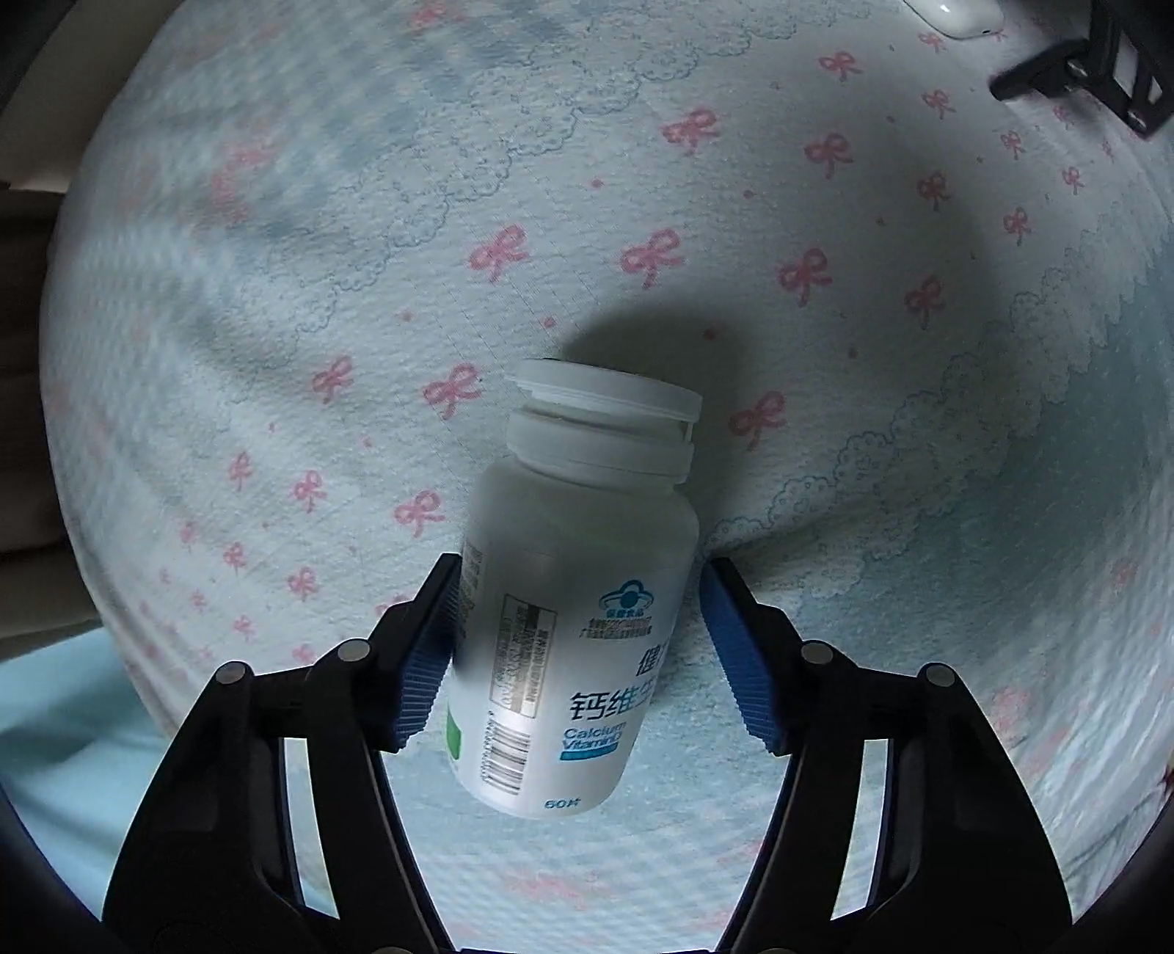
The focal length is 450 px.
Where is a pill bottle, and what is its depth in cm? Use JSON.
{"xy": [573, 610], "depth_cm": 7.6}
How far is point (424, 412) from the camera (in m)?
0.11
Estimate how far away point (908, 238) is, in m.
0.09
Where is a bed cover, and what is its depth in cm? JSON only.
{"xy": [294, 294], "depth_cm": 11.1}
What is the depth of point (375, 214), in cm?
10.5
